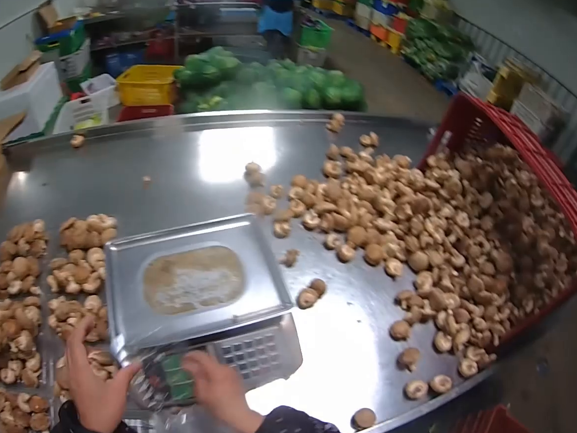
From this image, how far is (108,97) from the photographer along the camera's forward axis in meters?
2.263

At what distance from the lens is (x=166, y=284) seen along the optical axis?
0.539 m

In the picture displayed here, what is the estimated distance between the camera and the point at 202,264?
23.57 inches

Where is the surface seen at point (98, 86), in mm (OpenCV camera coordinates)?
(-1790, -1273, 2307)

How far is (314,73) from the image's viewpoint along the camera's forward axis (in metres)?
2.125

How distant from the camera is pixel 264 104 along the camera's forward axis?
2.020 meters

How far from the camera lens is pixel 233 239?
63.0cm

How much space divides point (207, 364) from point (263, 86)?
7.199 feet

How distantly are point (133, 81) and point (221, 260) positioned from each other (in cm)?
261.4

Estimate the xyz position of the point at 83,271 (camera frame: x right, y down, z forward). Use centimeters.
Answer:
(-47.9, 12.6, 58.7)

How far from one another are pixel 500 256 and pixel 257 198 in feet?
2.258

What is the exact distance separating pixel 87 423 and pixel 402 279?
746mm

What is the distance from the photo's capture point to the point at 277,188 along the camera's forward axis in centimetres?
88.9

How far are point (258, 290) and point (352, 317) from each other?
0.840ft

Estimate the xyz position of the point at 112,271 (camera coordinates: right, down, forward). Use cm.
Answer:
(-34.0, 10.5, 51.3)

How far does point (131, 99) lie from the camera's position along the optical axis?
2.383 metres

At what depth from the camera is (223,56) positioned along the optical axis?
2234 mm
